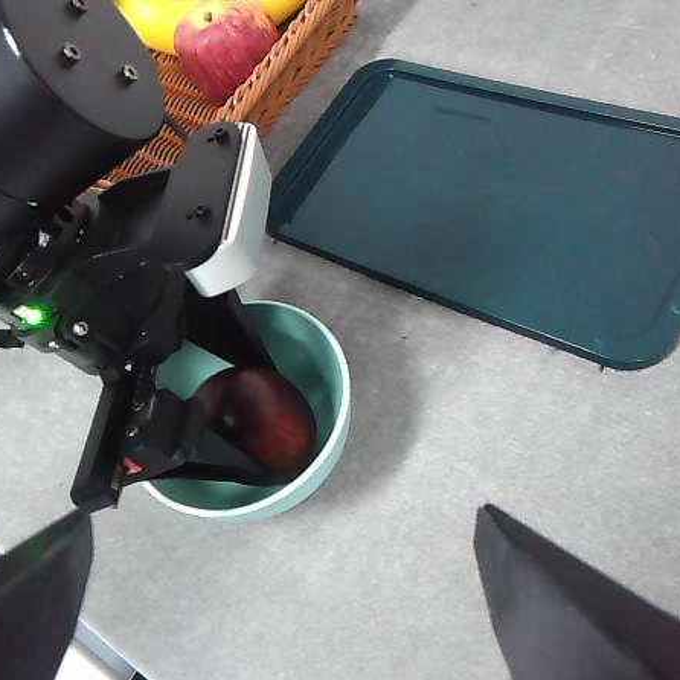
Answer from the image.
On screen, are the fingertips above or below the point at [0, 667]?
Above
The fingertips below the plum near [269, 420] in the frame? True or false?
True
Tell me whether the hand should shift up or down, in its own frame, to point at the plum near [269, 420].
Down
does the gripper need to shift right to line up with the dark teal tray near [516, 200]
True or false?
True
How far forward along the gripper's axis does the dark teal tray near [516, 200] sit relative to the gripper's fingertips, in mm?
315 mm
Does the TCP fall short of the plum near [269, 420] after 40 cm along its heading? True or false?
False
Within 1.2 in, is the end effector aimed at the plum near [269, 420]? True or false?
False
